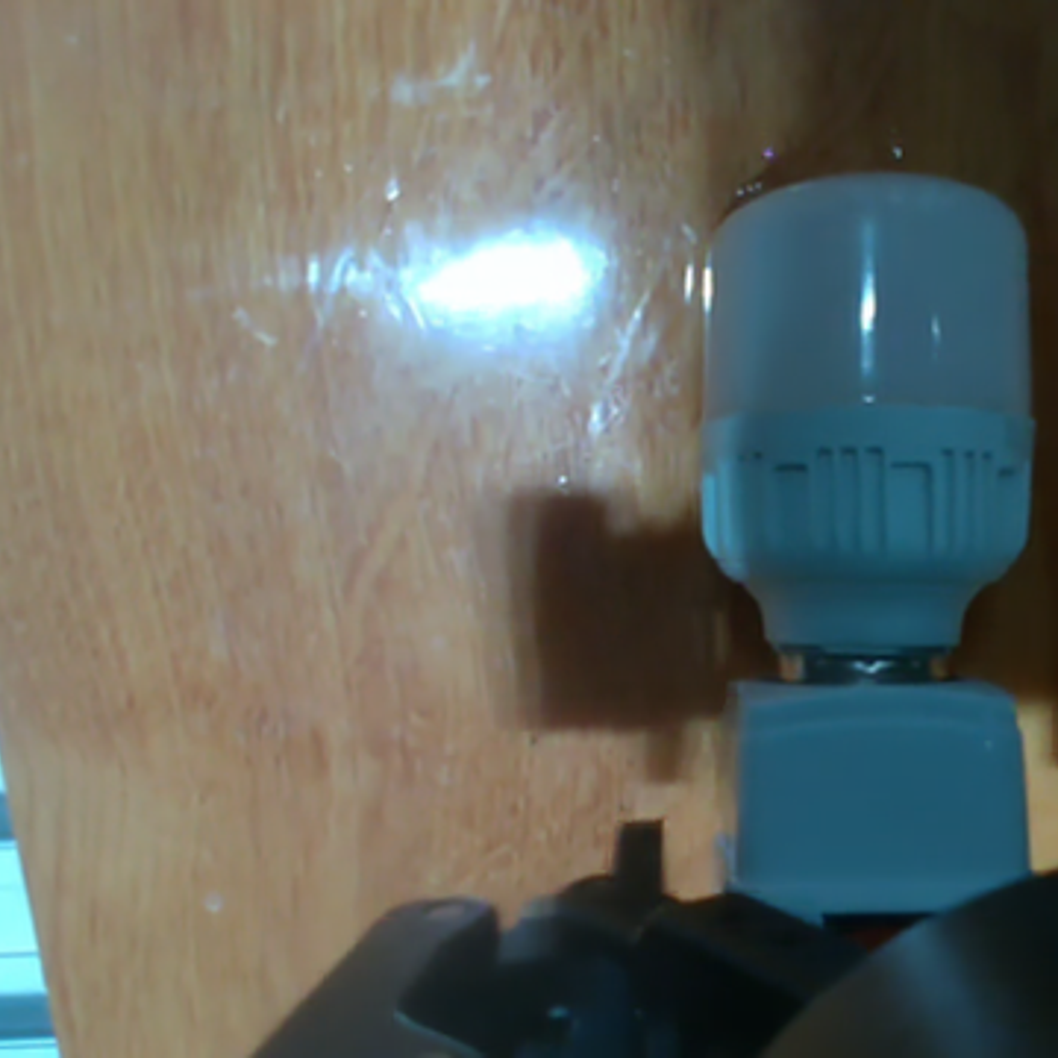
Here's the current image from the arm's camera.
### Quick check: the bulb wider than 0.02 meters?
Yes

